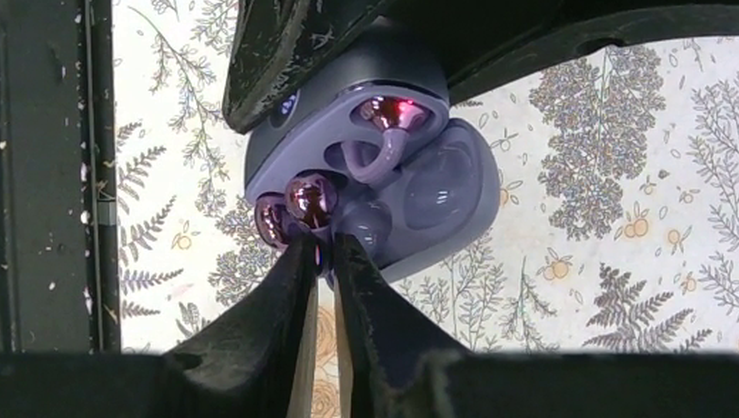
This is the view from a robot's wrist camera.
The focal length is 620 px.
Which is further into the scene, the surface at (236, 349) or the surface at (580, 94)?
The more distant is the surface at (580, 94).
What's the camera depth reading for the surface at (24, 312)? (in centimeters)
Roughly 34.2 centimeters.
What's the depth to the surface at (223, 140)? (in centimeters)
It's about 35.4 centimeters away.
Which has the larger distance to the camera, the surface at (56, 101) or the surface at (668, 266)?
The more distant is the surface at (668, 266).
